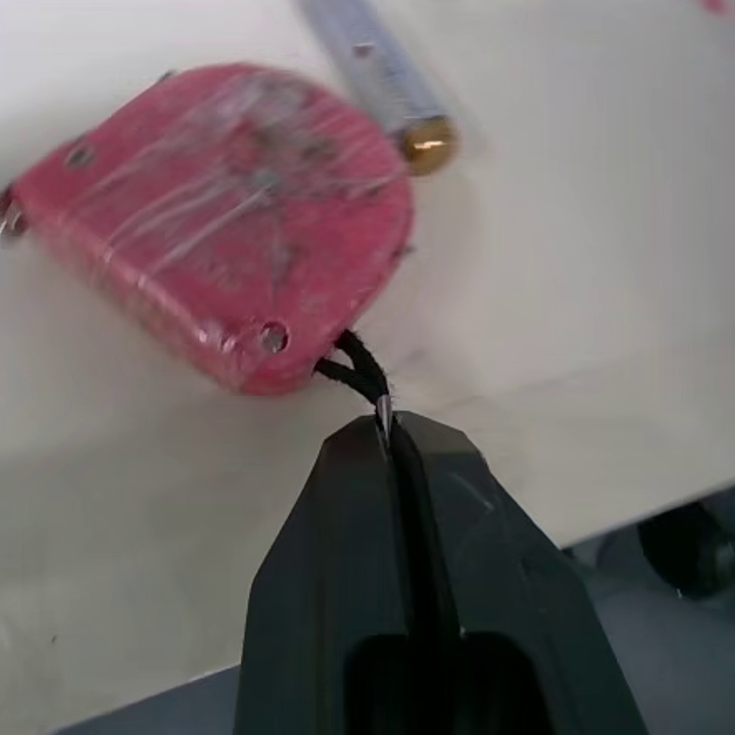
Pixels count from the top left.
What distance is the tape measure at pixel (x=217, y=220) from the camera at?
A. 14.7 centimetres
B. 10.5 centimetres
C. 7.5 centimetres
B
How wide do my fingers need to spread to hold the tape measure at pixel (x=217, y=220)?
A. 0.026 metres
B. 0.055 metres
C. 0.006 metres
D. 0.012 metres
B
